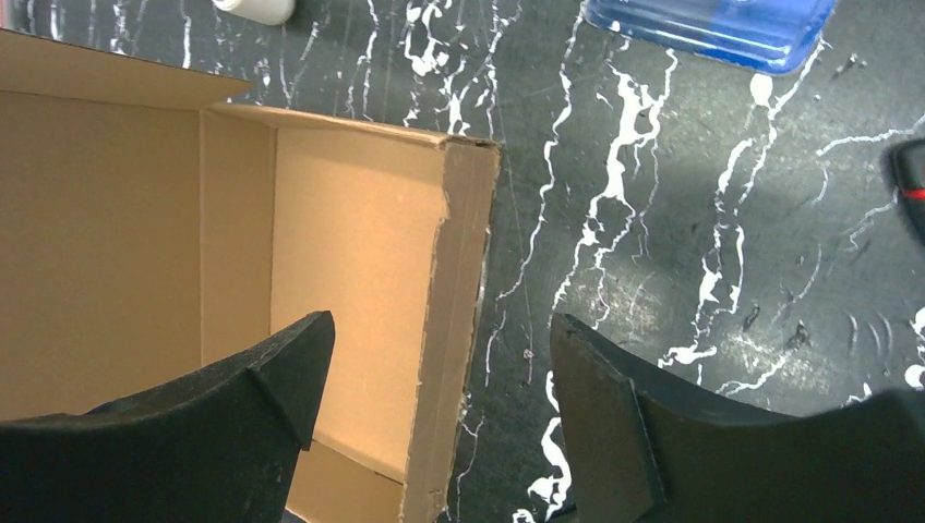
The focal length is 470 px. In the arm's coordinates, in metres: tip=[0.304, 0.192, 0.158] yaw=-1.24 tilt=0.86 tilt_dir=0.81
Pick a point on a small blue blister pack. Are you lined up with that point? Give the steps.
Small blue blister pack: at (710, 21)
Where the gripper would land if lowered vertically: (562, 265)
Gap right in the picture ≈ 0.070 m
Gap up in the picture ≈ 0.121 m
Picture right, in the arm's axes = (cos(yaw), sin(yaw)) = (cos(-1.24), sin(-1.24)) = (0.325, -0.946)
Picture up, in the arm's axes = (-sin(yaw), cos(yaw)) = (0.946, 0.325)
Move = gap right × picture right + gap up × picture up = 0.070 × (0.325, -0.946) + 0.121 × (0.946, 0.325) = (0.137, -0.027) m
Goal = tip + move = (0.304, 0.192) + (0.137, -0.027) = (0.441, 0.165) m
Distance to move = √(0.137² + (-0.027)²) = 0.140 m
Lined up (within 0.02 m)? 0.140 ≥ 0.02, so no
